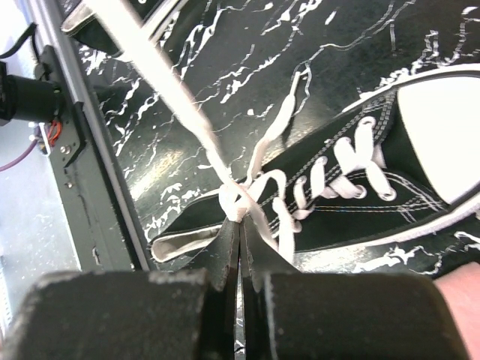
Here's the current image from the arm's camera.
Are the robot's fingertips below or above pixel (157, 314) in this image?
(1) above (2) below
1
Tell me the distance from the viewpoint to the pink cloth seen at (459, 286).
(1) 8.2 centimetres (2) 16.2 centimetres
2
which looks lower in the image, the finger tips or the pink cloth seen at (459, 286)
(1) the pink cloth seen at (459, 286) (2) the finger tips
1
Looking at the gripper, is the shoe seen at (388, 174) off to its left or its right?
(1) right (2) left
1
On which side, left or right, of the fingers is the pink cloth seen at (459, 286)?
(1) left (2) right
2
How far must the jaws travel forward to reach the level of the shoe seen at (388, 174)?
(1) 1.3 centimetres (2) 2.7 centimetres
2
